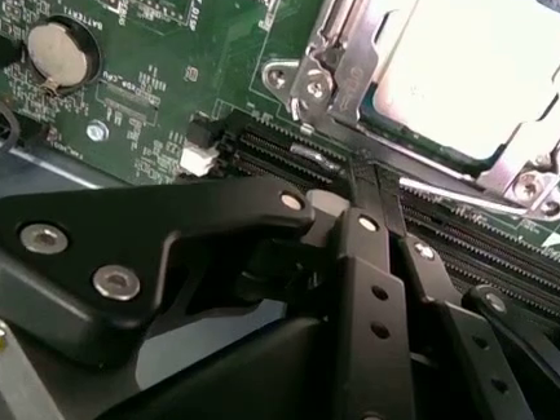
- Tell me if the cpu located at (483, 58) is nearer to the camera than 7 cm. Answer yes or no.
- No
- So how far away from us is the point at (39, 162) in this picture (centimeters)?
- Roughly 19.1 cm from the viewpoint.
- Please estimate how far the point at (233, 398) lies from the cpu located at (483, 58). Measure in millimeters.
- Looks like 106 mm.
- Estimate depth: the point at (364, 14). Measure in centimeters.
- Somewhere near 13.4 cm.
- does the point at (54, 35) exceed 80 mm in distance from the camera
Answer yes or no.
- Yes
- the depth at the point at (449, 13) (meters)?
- 0.127 m or so.
